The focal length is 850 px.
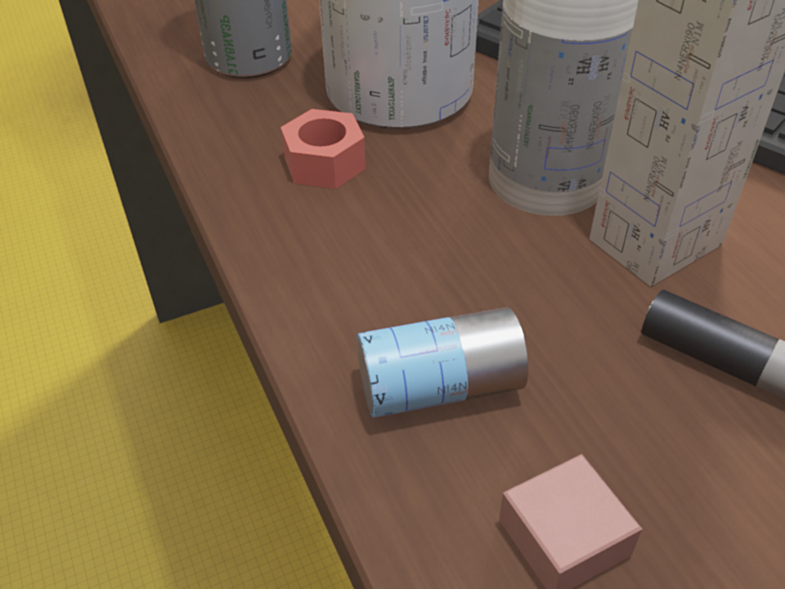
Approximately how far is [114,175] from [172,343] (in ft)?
0.906

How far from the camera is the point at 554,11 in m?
0.346

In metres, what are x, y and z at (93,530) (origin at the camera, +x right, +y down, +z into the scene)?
(-0.357, 0.281, 1.015)

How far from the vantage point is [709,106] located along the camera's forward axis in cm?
31.8

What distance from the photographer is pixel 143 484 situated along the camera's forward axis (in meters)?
1.058

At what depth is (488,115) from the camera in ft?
1.577

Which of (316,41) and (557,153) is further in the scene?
(316,41)

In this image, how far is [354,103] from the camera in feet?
1.517

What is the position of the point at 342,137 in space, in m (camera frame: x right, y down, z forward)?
(-0.027, -0.083, 0.448)

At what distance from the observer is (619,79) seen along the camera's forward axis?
0.375 metres

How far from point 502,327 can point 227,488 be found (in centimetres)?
80.1

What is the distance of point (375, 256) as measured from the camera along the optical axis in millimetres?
401

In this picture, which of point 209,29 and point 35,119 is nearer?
point 209,29

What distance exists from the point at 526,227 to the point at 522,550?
17.3cm

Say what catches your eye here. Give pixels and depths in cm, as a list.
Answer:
- nut (324,159): 42.4 cm

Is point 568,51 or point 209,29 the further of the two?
point 209,29

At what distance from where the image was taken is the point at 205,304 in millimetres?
1261

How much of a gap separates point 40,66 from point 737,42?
1721mm
